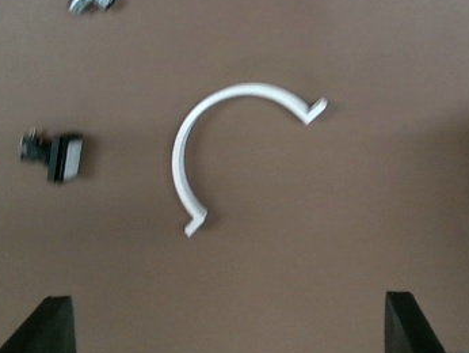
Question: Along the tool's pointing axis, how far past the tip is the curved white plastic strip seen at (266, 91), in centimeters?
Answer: approx. 37.7 cm

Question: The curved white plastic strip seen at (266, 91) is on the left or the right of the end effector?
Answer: right

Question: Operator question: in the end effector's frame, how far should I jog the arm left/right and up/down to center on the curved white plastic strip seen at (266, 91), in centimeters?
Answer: right by 1.0 cm and up by 4.3 cm

